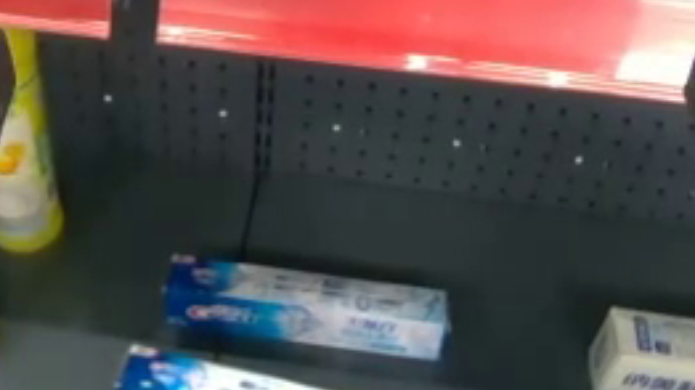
pixel column 51, row 306 distance from lens = 635 millimetres.
pixel column 637, row 240 depth from viewpoint = 743 millimetres.
pixel column 531, row 126 z-depth = 714 millimetres.
depth reading for pixel column 126, row 229 = 689 millimetres.
range to pixel column 41, row 141 = 623 millimetres.
